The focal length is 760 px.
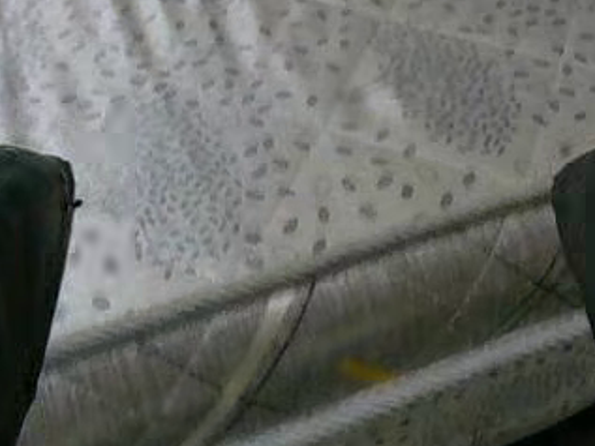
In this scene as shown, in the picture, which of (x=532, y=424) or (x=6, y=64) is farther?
(x=532, y=424)

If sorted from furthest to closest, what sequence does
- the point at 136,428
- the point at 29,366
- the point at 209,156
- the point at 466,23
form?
the point at 466,23 → the point at 209,156 → the point at 136,428 → the point at 29,366

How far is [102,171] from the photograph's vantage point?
0.344m

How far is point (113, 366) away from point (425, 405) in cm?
15.2

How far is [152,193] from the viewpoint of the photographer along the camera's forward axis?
0.338 metres

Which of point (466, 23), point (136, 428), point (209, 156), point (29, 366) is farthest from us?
point (466, 23)

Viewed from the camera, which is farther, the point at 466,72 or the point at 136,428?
the point at 466,72

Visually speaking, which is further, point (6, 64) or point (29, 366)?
point (6, 64)

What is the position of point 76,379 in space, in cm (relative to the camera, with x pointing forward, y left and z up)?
(29.1, 8.3, -5.8)

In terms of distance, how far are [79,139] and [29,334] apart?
28.4 centimetres

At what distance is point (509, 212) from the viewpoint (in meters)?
0.345

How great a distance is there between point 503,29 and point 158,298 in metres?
0.250

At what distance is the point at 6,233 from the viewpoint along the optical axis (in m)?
0.076

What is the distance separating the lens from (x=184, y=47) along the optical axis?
402mm

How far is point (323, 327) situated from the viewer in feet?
1.043

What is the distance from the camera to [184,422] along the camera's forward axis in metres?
0.310

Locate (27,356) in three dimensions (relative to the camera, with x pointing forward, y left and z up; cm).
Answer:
(8.7, 3.1, -1.5)

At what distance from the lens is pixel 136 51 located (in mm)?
398

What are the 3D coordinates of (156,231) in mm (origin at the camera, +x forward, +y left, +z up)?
(325, 60, -3)

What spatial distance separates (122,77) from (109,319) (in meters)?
0.142

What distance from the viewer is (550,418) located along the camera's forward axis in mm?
481

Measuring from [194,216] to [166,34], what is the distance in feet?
0.424

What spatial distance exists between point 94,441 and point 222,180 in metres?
0.120
